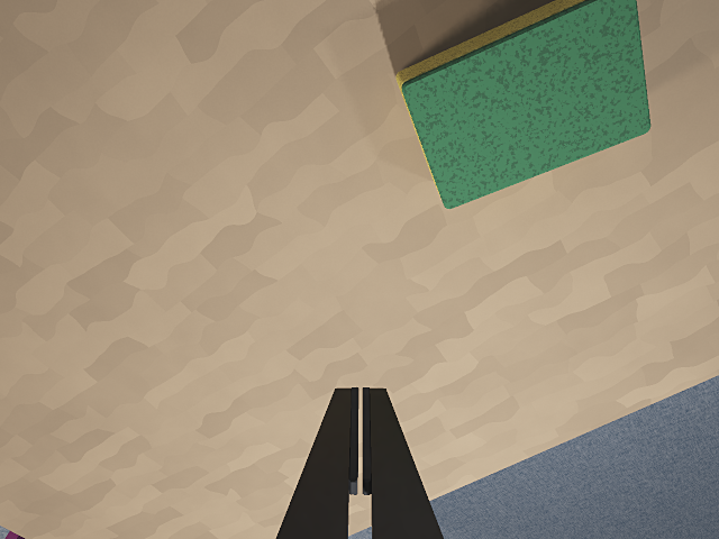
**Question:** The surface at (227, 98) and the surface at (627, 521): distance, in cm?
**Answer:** It comes to 225.9 cm.

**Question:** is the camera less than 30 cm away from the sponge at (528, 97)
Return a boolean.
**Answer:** True

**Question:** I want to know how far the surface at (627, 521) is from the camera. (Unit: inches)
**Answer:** That's 73.6 in.

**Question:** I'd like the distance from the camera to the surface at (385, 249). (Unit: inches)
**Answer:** Around 11.2 in.

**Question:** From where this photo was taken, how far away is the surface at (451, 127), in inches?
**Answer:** I'd estimate 8.3 in.

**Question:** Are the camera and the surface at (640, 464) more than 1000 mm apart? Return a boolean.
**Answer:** True

